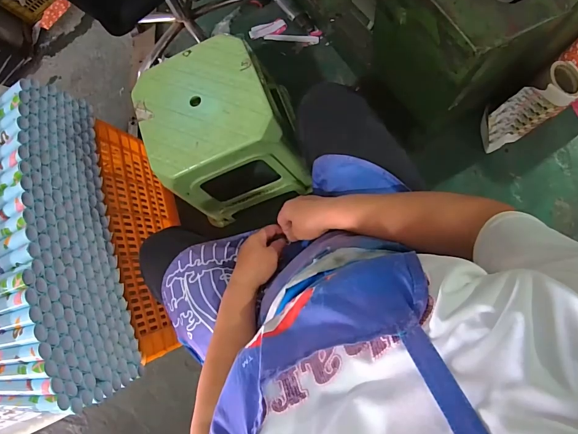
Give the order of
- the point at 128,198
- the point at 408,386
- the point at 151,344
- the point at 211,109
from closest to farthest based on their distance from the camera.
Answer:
the point at 408,386 < the point at 211,109 < the point at 151,344 < the point at 128,198

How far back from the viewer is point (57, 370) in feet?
1.617

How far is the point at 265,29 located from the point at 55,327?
1172mm

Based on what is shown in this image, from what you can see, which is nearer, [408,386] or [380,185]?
[408,386]

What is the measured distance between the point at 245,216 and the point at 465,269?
99.2 cm

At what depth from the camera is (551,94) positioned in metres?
0.713

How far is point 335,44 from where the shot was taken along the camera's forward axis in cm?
118.4

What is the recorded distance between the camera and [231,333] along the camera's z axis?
1.683 feet

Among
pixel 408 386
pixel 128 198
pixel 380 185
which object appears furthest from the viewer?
pixel 128 198

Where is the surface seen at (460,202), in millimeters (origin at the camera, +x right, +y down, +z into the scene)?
(200, -20, 409)

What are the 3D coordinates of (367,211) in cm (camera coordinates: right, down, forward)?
(10.5, -0.9, 50.4)

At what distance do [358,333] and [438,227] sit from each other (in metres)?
0.234

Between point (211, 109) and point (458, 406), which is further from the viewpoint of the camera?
point (211, 109)

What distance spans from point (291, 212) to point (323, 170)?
89 millimetres

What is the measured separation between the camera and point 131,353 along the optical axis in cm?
69.2

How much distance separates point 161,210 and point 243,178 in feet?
0.951

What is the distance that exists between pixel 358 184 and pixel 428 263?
31.1 centimetres

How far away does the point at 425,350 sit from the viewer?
0.208 metres

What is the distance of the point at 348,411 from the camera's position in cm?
22.6

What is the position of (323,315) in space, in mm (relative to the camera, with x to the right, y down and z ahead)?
(26, 74, 279)

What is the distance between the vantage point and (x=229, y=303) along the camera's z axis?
54.6cm

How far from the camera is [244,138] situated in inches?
28.74

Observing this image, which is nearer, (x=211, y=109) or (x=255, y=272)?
(x=255, y=272)
